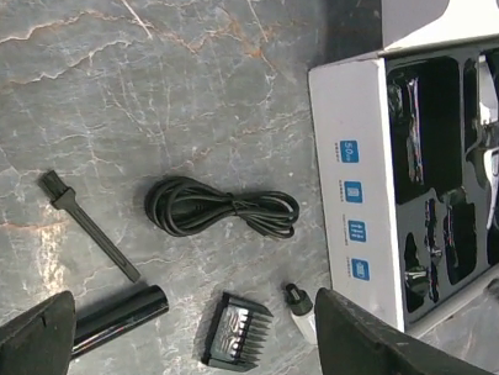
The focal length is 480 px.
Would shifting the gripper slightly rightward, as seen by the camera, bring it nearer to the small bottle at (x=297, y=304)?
yes
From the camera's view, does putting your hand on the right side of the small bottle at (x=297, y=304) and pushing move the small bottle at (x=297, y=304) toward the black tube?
yes
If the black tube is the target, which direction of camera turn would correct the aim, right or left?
left
